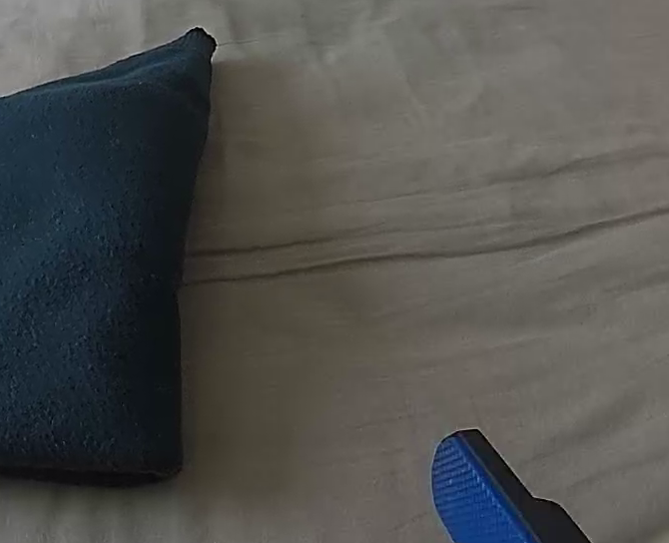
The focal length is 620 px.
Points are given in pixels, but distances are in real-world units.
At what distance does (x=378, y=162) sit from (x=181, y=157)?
12.7 centimetres

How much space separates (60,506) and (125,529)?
30 mm

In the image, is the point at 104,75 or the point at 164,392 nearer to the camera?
the point at 164,392

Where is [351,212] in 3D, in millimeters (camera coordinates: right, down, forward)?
(10, -34, 358)

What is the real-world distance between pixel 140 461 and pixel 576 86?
44.1cm

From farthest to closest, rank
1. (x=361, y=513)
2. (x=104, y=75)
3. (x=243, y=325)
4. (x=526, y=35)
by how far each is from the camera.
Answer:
(x=526, y=35)
(x=104, y=75)
(x=243, y=325)
(x=361, y=513)

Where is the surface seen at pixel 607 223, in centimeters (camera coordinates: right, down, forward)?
(17.6, -3.0, 37.0)

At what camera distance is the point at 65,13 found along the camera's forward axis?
1.742ft

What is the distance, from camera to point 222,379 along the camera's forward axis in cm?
27.6

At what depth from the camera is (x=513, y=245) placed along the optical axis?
35.1 cm

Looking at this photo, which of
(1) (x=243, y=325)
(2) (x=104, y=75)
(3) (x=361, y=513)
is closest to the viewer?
(3) (x=361, y=513)

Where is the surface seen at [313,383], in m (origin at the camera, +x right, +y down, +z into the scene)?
(-0.009, 0.050, 0.279)

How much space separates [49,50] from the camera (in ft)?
1.570

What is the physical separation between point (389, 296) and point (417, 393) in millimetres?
57

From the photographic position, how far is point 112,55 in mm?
470

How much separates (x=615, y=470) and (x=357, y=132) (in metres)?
0.266

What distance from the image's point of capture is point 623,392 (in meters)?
0.288

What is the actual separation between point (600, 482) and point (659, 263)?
159 millimetres

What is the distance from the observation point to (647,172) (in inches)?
16.17

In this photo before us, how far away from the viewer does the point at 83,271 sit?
265mm

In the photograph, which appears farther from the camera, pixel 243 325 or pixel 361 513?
pixel 243 325

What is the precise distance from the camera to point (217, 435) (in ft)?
0.838

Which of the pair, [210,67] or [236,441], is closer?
[236,441]
